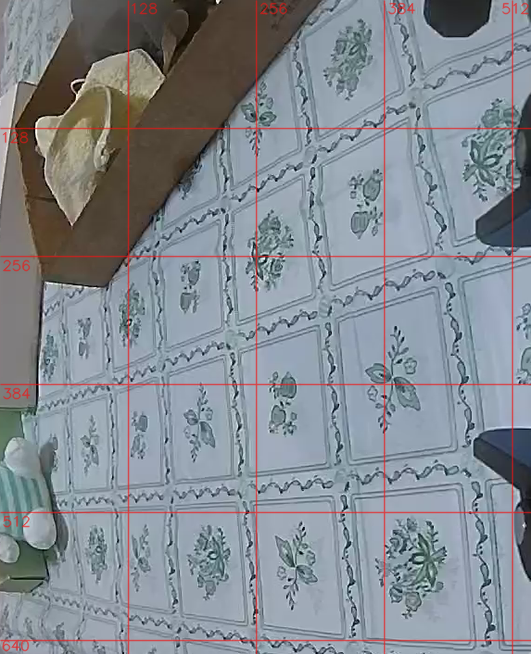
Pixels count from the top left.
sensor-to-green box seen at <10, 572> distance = 649 millimeters.
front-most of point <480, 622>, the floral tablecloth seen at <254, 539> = Point <480, 622>.
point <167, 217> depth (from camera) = 545 millimeters.
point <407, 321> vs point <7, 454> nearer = Point <407, 321>.
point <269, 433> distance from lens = 429 millimeters.
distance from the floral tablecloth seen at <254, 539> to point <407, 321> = 177 millimeters.
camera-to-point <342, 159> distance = 405 millimeters.
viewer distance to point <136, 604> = 523 millimeters.
